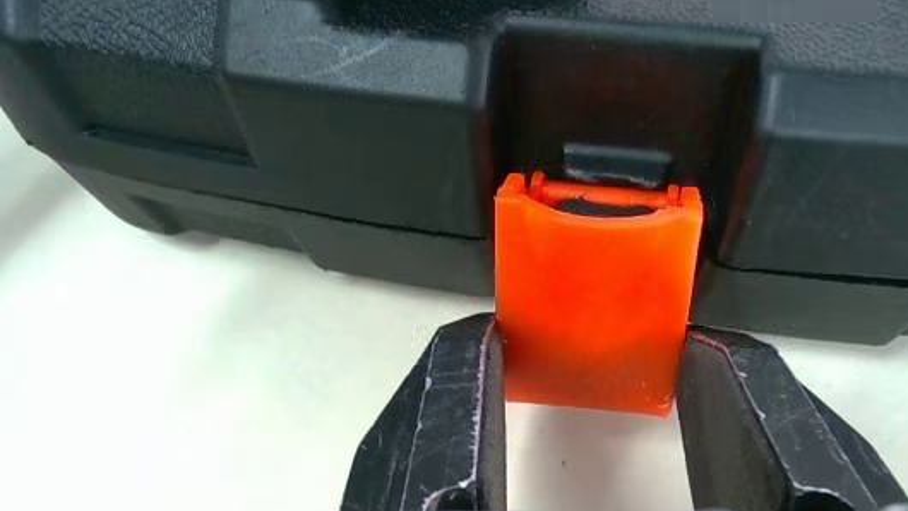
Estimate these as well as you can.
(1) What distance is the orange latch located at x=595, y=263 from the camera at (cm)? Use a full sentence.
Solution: Seen from the camera, the orange latch located at x=595, y=263 lies at a depth of 9.0 cm.
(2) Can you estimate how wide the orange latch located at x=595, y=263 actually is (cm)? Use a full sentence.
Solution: Side to side, the width of the orange latch located at x=595, y=263 is about 2.6 cm.
